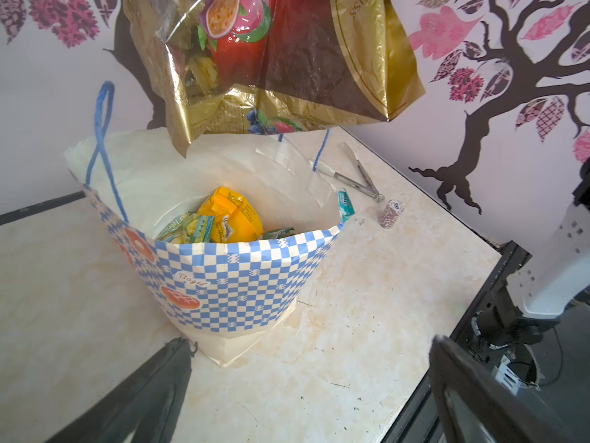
Along the optical axis, the small patterned cylinder at [389, 213] is offset behind the orange-yellow packet at [232, 220] by 15.0 centimeters.
Of the point at [505, 152] and the blue-and-white checked paper bag at [240, 283], the one farther from the camera is the point at [505, 152].
Comparing the point at [506, 72] and the point at [80, 402], the more distant object is the point at [506, 72].
From the lens, the point at [465, 416] is about 7.9 centimeters away.
